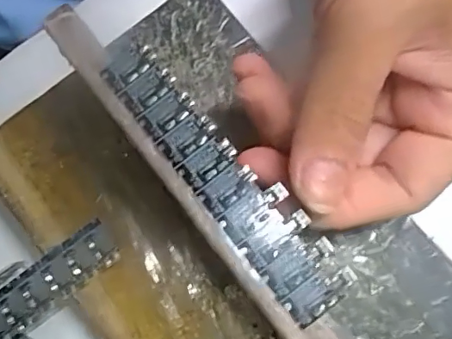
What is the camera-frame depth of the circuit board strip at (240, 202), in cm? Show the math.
Opposite edges: (123, 46), (329, 310)
Real size across the line of sight ≈ 10.8 cm
Apparent size = √((329 - 123)² + (310 - 46)²) = 335 px
Focal length ≈ 510 px
Distance from the camera = focal length × real size / apparent size = 510 × 10.8 / 335 = 16.4 cm
